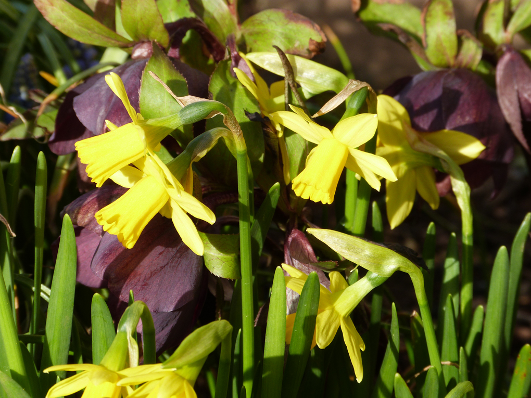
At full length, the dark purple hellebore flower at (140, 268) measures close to 2.7 inches.
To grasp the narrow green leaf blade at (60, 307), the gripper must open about 0.4 inches.
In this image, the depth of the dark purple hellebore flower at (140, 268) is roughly 10.4 inches.
